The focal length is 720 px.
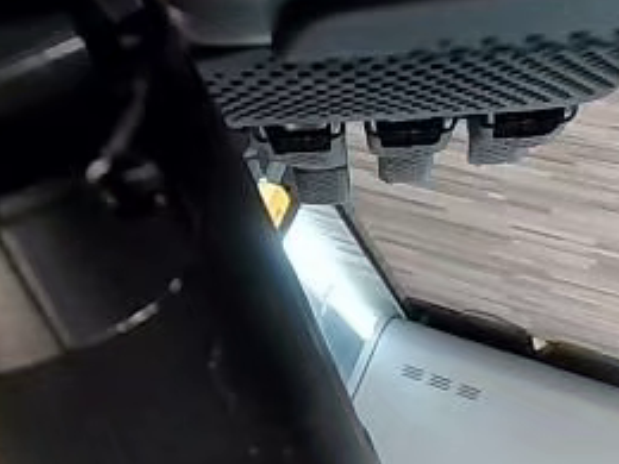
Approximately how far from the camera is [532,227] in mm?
1266

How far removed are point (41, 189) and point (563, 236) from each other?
1266mm

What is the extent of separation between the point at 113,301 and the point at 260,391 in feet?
0.054

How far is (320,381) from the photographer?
7.1 centimetres

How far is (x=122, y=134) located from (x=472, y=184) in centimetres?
122.2

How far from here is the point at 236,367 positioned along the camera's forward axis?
0.067 meters

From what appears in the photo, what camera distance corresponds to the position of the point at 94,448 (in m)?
0.066

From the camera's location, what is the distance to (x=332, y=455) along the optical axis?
0.232ft

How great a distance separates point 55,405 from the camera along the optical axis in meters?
0.064

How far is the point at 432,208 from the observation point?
1.371m

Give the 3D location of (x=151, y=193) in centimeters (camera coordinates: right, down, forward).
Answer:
(-1.2, -0.3, 5.8)

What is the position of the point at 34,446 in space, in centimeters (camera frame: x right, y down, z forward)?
(-2.5, 2.0, 6.5)

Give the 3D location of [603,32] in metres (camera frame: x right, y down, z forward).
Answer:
(0.025, -0.016, 0.064)

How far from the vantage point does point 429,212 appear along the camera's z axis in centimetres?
139.4

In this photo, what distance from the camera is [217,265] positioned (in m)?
0.064
